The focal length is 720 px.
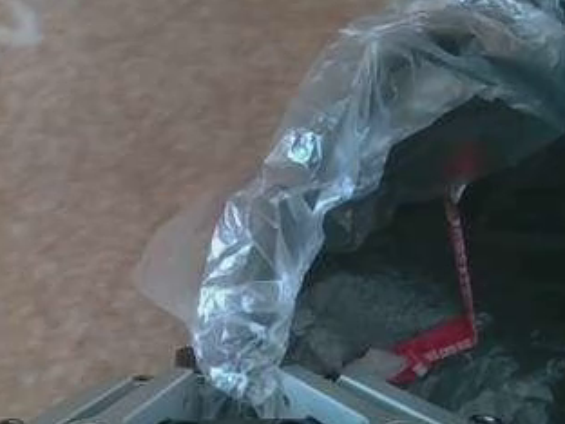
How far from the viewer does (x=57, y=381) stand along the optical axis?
0.412m

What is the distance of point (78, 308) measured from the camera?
427 mm

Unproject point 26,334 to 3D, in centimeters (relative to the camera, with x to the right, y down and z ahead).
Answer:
(-15.5, 7.4, 41.6)

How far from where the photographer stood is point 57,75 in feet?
1.546

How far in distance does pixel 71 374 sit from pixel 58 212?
0.102 m

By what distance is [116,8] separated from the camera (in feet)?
1.627

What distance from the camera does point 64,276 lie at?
1.414 ft

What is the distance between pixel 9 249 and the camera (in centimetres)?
42.9

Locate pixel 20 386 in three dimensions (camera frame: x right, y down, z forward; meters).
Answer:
(-0.154, 0.103, 0.406)

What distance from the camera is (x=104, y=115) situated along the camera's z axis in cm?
46.9

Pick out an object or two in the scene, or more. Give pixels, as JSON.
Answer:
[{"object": "clear plastic liner", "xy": [401, 96]}]

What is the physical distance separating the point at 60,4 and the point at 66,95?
0.237 feet

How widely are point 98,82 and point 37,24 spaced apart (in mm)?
63

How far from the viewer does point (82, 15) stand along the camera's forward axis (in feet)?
1.605

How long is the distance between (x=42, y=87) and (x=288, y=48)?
0.575 feet
